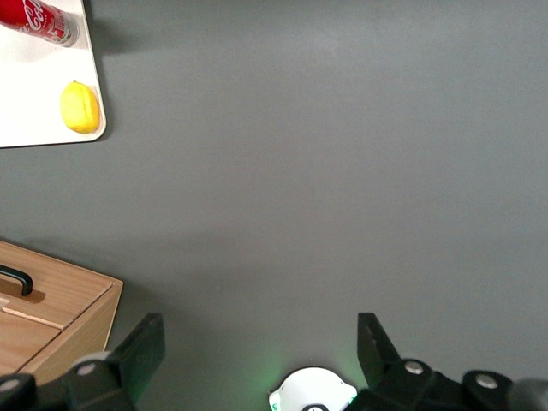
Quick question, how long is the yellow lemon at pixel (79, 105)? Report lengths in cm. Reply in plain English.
The physical length of the yellow lemon at pixel (79, 105) comes to roughly 8.2cm.

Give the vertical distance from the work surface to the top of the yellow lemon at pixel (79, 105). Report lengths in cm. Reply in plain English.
Measured up from the work surface, the highest point of the yellow lemon at pixel (79, 105) is at 3.9cm.

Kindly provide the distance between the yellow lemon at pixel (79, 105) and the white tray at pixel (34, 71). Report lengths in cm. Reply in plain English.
The real-world distance between the yellow lemon at pixel (79, 105) and the white tray at pixel (34, 71) is approximately 10.7cm.

